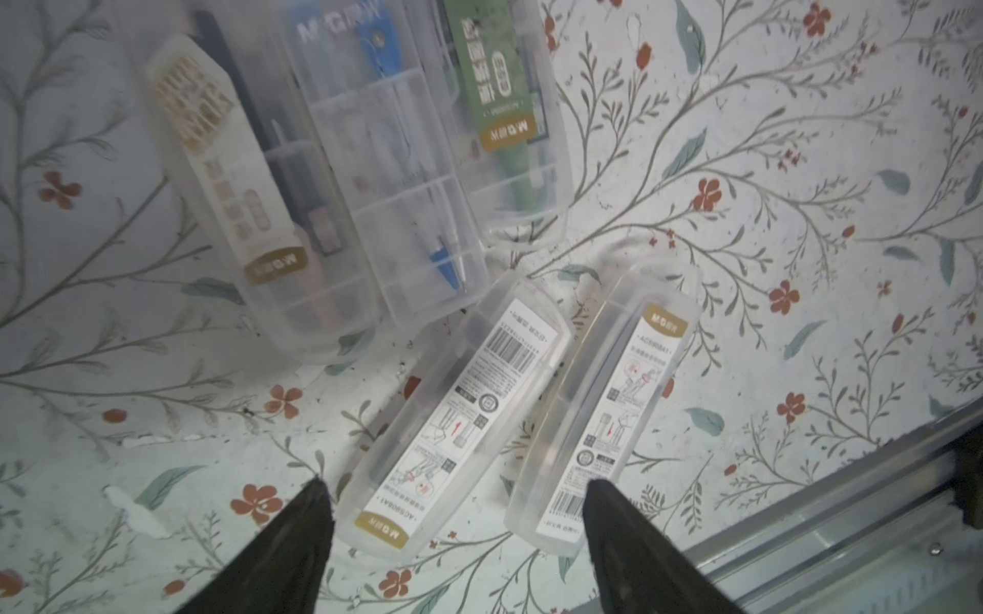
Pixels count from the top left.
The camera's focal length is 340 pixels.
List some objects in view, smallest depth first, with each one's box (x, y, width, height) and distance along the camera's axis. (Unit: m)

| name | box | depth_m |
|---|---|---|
| clear plastic case | [113, 0, 269, 364] | 0.109 |
| black pen | [192, 10, 150, 245] | 0.116 |
| blue pen | [356, 0, 105, 292] | 0.116 |
| clear plastic case | [270, 0, 220, 329] | 0.117 |
| clear plastic case | [407, 0, 165, 245] | 0.118 |
| clear plastic case | [335, 272, 238, 292] | 0.139 |
| clear plastic case | [505, 262, 196, 295] | 0.152 |

